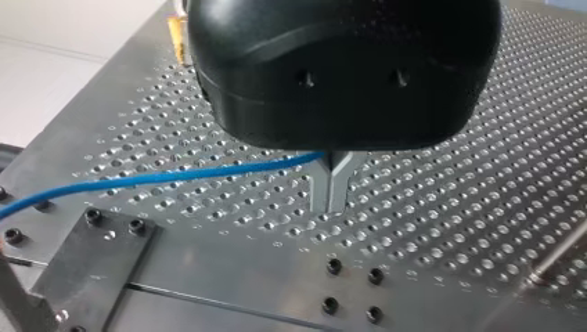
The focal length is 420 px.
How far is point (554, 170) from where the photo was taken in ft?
1.38

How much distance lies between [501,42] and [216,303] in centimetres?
57.5

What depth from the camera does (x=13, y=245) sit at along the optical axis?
0.896ft

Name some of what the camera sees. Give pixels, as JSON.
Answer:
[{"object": "blue cable", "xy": [172, 174]}]

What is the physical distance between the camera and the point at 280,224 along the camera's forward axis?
1.046 feet

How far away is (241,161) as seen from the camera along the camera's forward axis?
0.36 m

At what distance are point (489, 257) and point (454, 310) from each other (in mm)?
63

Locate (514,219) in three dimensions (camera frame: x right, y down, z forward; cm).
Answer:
(18.7, 3.8, 36.3)

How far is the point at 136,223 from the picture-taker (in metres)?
0.29

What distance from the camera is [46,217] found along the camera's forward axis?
0.29 meters

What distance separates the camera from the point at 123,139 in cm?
36.0

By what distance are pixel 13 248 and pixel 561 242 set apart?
41.1 centimetres

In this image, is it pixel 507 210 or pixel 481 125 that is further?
pixel 481 125

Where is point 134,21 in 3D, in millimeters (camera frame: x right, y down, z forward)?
(-563, -536, 1471)

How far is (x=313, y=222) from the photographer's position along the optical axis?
0.33 metres

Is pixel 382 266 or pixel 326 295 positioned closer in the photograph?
pixel 326 295

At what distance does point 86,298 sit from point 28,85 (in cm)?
149.6

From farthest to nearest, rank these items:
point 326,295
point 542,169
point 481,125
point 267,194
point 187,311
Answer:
point 481,125 > point 542,169 > point 267,194 > point 326,295 > point 187,311
